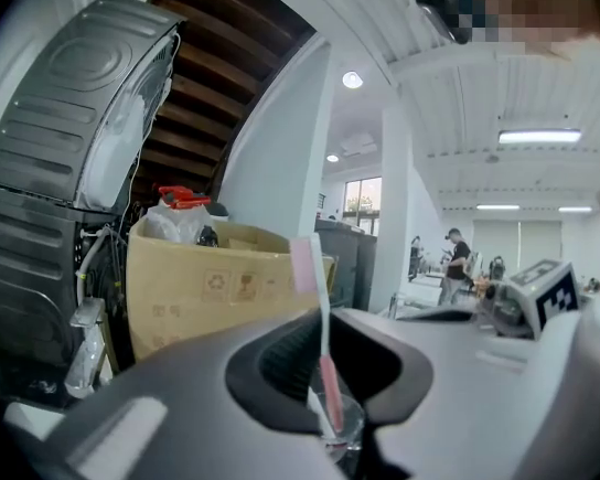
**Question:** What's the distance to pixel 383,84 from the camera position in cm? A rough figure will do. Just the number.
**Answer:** 102

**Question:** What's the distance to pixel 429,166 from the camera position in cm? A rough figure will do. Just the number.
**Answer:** 243

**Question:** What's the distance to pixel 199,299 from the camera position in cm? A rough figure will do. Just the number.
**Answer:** 30

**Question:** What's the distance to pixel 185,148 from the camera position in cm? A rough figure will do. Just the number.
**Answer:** 147

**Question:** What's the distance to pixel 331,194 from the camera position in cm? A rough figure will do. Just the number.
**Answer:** 453

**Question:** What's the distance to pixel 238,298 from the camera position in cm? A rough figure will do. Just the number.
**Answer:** 35

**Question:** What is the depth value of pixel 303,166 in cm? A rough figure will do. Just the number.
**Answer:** 78

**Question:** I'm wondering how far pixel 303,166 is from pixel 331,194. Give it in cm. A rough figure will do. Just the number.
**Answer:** 396

